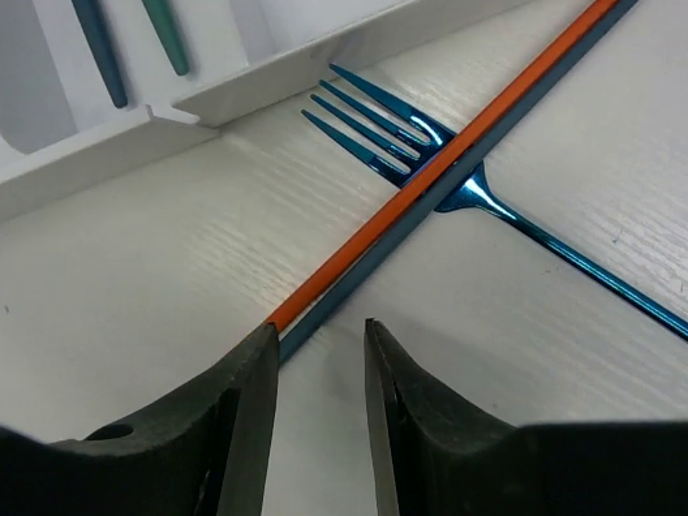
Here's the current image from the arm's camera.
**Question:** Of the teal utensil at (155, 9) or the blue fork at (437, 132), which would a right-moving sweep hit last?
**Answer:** the blue fork

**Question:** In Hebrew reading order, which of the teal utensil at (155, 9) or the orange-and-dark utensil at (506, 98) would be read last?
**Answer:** the teal utensil

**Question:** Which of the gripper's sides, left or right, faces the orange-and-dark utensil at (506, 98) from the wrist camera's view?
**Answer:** right

